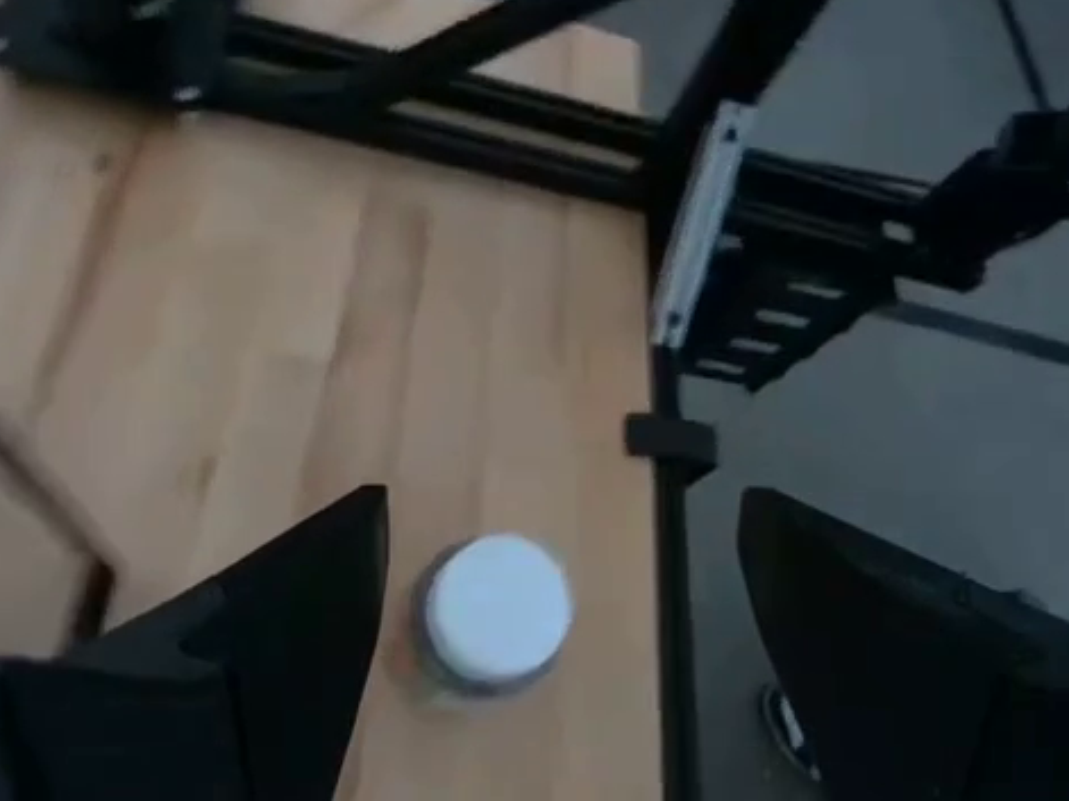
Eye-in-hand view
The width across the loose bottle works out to 6 cm.
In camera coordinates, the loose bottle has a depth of 26 cm.
